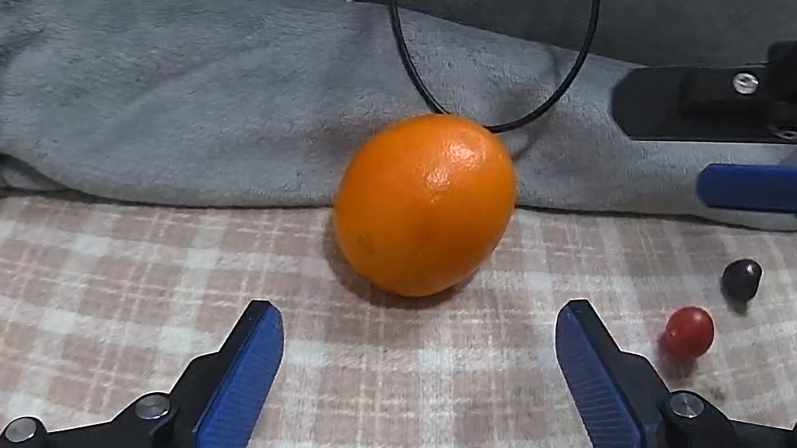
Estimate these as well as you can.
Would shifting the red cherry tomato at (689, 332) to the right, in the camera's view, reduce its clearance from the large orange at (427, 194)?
no
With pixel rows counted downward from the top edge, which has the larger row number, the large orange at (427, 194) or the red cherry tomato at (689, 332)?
the red cherry tomato
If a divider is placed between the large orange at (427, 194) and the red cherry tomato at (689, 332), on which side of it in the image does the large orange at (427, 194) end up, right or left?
left
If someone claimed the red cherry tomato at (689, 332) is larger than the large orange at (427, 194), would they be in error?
yes
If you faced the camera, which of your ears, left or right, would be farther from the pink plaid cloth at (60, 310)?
left
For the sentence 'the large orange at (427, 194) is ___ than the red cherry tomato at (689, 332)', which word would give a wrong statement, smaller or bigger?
smaller
